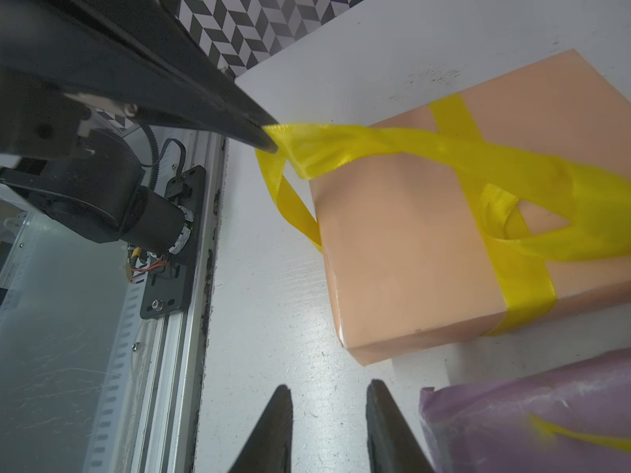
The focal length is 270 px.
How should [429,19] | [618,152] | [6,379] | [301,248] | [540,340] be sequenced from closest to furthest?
1. [618,152]
2. [540,340]
3. [301,248]
4. [429,19]
5. [6,379]

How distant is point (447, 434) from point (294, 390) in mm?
130

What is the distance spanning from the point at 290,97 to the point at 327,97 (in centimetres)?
5.9

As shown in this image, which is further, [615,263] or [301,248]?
[301,248]

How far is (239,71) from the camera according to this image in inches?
18.00

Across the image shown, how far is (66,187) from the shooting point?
0.713 feet

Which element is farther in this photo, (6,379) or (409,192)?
(6,379)

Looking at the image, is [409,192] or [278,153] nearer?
[278,153]

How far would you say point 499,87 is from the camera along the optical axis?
0.174m

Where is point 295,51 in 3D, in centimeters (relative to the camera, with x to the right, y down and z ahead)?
(-3.2, -26.2, 40.8)

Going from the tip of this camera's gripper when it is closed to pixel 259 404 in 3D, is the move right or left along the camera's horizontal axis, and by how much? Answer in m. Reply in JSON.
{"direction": "left", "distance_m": 0.043}

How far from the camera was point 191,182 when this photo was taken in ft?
1.162

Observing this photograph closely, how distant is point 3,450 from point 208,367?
32.2 centimetres

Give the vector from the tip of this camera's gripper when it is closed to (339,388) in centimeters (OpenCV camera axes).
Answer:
(2.1, 5.4, 10.5)

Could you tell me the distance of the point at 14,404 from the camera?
0.335 meters

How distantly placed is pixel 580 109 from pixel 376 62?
0.230 metres

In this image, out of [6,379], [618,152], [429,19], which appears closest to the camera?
[618,152]

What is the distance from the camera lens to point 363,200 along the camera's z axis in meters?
0.169

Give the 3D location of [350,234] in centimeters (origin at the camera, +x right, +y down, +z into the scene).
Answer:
(2.2, -0.1, 16.4)

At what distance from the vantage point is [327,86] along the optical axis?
1.128ft

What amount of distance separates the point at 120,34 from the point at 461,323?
17.0 cm

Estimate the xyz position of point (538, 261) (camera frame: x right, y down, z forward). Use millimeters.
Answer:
(103, 11, 127)

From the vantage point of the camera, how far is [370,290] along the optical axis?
0.489 ft

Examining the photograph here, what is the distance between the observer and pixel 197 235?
317mm

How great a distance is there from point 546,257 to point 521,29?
25.5 cm

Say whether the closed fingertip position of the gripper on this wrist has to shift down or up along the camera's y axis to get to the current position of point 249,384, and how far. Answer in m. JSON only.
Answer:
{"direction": "down", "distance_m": 0.069}

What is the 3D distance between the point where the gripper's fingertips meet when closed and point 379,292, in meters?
0.070
